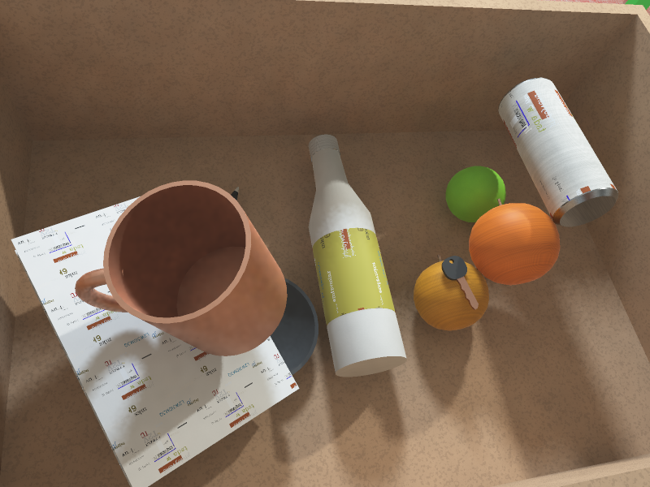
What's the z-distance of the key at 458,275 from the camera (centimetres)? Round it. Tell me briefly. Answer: 43 centimetres, roughly.
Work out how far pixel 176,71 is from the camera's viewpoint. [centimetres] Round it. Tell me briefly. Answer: Roughly 45 centimetres from the viewpoint.
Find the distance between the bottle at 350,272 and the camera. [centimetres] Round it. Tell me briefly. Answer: Roughly 43 centimetres from the viewpoint.
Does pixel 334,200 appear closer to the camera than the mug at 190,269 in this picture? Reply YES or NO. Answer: NO
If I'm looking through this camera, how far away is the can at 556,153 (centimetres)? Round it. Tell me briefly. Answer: I'd estimate 42 centimetres.
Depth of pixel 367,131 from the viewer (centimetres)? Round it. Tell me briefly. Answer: Around 58 centimetres.
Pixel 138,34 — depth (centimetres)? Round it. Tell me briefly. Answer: The camera is 41 centimetres from pixel 138,34.
